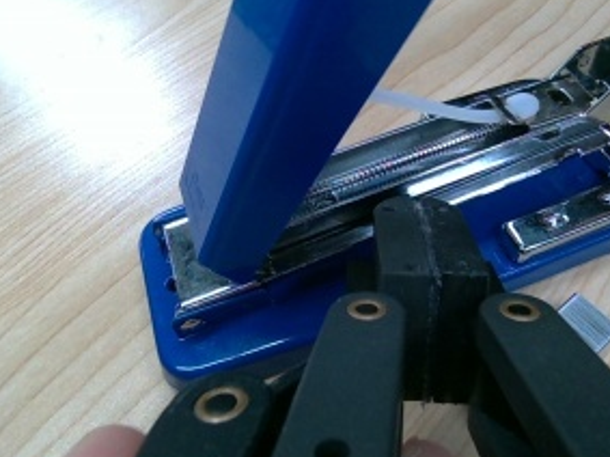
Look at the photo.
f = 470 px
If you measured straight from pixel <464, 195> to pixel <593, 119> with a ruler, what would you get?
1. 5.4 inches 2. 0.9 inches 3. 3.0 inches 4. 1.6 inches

4

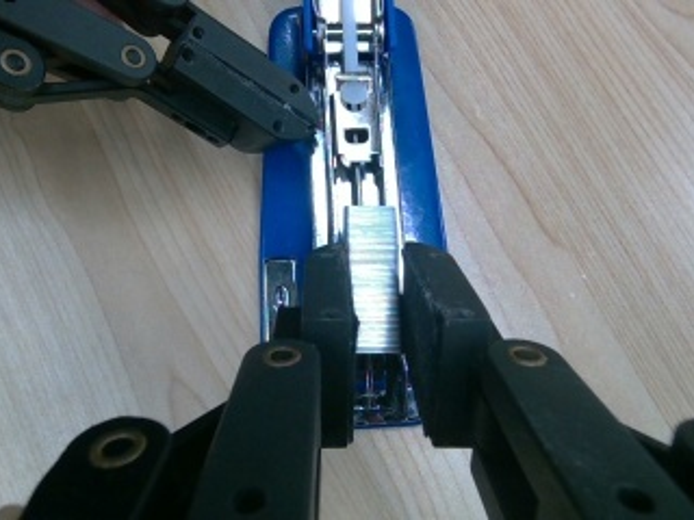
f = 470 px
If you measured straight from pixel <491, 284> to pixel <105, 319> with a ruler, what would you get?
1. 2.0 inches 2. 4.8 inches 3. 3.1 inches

2

